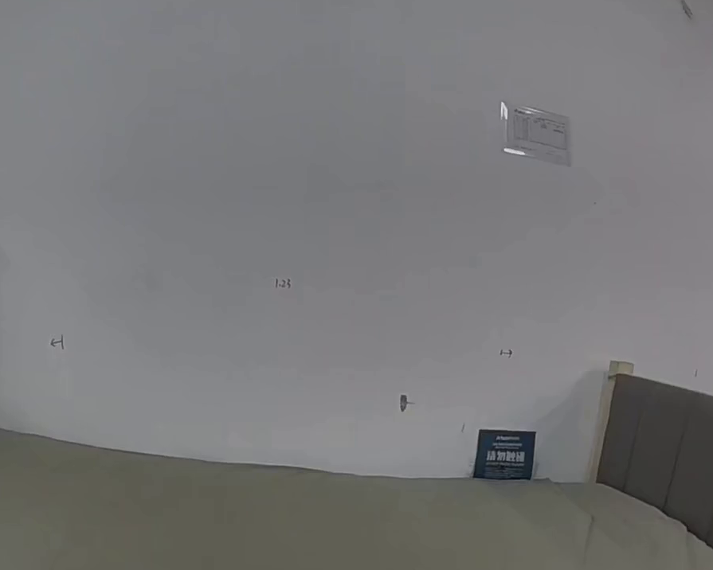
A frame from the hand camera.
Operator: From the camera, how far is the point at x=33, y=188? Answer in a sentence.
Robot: The depth of the point at x=33, y=188 is 1.116 metres.
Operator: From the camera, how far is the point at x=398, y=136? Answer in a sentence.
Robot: The depth of the point at x=398, y=136 is 1.197 metres.
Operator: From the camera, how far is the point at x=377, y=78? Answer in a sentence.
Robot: The depth of the point at x=377, y=78 is 1.204 metres.
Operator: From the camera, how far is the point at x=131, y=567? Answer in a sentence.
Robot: The depth of the point at x=131, y=567 is 0.507 metres.
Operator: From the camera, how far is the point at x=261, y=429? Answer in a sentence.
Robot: The depth of the point at x=261, y=429 is 1.116 metres.
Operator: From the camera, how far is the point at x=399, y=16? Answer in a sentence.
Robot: The depth of the point at x=399, y=16 is 1.222 metres.
